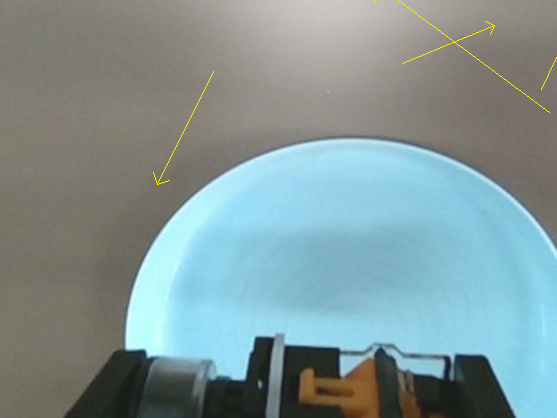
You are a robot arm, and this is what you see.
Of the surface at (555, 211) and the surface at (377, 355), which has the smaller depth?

The surface at (377, 355)

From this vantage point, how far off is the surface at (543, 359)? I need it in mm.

285 mm

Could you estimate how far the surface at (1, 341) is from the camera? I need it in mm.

322 mm

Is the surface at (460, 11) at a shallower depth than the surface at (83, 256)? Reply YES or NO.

YES

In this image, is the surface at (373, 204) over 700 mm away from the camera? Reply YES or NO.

NO

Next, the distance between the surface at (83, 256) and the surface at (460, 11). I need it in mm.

183 mm

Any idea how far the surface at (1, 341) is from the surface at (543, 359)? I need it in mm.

231 mm

